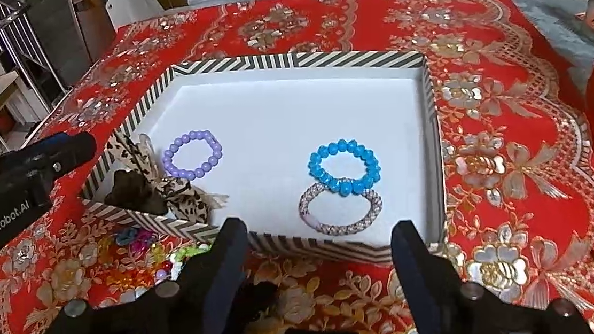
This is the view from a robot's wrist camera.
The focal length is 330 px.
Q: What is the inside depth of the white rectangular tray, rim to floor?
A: 3 cm
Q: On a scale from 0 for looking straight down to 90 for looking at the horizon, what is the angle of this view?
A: 42 degrees
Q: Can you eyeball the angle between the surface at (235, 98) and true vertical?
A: 88 degrees
